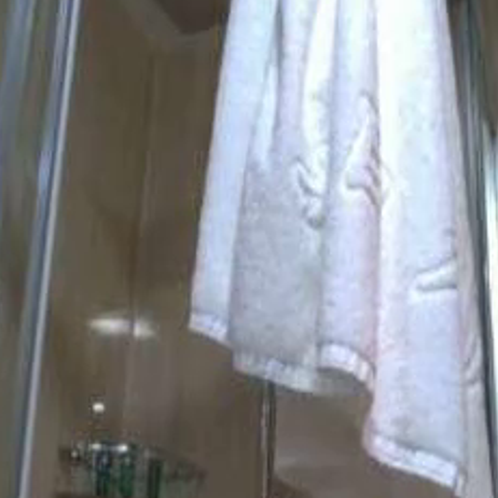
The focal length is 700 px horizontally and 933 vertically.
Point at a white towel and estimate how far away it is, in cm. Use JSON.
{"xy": [337, 285], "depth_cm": 59.0}
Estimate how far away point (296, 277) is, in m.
0.66
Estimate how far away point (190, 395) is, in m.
1.63
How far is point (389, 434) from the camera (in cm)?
60.8
